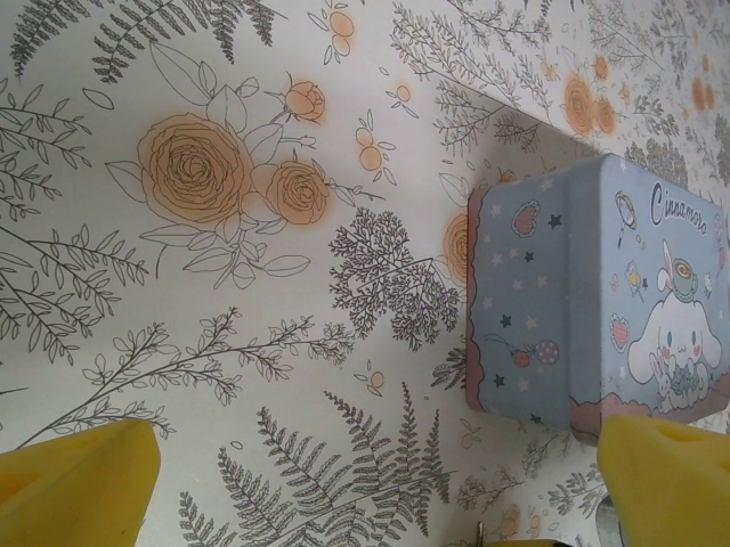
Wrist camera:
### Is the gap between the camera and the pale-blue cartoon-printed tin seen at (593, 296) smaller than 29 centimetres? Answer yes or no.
yes

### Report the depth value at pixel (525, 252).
21 centimetres

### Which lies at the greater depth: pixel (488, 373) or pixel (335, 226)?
pixel (488, 373)

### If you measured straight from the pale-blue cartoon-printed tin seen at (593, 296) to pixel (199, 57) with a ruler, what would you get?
18 centimetres

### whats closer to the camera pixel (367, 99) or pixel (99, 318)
pixel (99, 318)

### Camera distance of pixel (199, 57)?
16 centimetres

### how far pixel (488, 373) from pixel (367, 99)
15 centimetres

